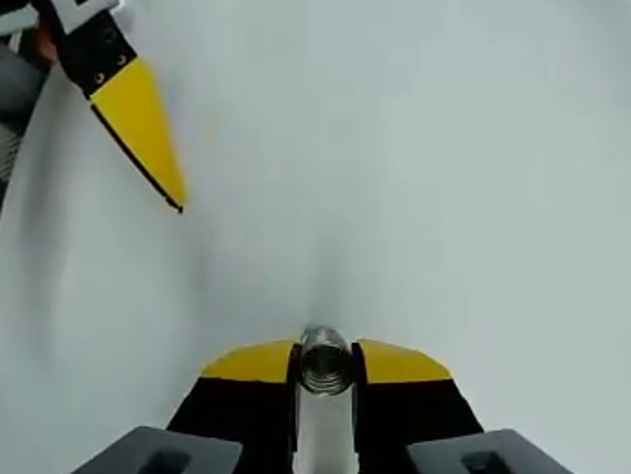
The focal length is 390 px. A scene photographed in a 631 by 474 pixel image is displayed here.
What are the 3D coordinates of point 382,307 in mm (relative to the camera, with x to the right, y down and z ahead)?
(31, 33, 176)

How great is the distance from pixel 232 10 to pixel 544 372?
0.283 metres

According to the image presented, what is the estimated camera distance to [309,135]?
0.193m

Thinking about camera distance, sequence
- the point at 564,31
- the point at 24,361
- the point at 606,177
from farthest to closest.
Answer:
the point at 564,31 → the point at 606,177 → the point at 24,361

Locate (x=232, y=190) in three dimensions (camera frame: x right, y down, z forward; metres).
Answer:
(-0.040, -0.022, 0.185)

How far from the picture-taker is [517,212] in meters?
0.191

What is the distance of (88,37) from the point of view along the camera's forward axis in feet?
0.312

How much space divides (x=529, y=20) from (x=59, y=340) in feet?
1.216

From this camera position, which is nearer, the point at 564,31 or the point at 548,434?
the point at 548,434

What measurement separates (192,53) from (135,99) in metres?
0.120

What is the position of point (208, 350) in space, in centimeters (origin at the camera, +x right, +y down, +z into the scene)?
(-4.8, 5.3, 16.6)

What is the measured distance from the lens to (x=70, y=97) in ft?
0.630

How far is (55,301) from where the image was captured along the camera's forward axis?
0.165 m

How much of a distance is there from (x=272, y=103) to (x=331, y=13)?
0.078m

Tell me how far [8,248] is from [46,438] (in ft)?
0.353

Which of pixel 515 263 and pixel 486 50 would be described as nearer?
pixel 515 263

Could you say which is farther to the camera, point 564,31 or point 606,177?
point 564,31

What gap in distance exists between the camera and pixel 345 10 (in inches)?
8.49

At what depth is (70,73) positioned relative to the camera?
0.319ft

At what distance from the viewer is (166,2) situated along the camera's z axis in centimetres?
21.1

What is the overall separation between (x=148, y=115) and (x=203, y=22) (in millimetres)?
142

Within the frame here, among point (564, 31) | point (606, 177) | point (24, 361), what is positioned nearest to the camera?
point (24, 361)

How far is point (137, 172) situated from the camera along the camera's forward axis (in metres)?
0.184
